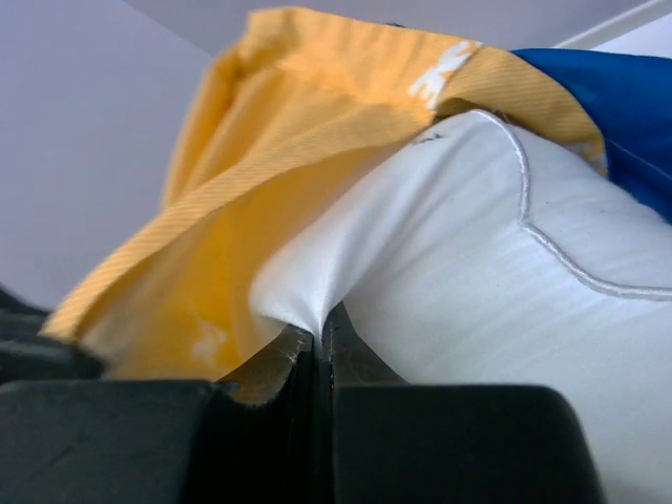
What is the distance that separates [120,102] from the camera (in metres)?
0.73

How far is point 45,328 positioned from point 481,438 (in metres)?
0.12

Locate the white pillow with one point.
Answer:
[473,274]

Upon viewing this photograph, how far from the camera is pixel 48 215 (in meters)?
0.66

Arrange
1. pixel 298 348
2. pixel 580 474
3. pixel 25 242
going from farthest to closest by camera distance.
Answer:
pixel 25 242 → pixel 298 348 → pixel 580 474

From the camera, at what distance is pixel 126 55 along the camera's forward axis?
739 mm

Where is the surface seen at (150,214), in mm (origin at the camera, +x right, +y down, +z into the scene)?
(-333, -69, 744)

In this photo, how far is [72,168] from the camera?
0.68m

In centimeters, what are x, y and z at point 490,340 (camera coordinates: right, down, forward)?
(6.3, 3.5, 16.3)

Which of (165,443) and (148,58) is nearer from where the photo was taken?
(165,443)

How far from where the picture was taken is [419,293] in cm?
16.7

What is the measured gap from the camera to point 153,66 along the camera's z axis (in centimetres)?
76.4

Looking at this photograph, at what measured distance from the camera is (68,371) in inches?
4.57

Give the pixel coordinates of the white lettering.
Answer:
(446,68)

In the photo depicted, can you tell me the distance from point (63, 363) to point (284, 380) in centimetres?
7.8

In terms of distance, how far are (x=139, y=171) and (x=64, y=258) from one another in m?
0.20

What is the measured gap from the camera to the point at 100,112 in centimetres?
71.0

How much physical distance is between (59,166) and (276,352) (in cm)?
74.6

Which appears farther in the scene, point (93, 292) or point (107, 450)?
point (93, 292)
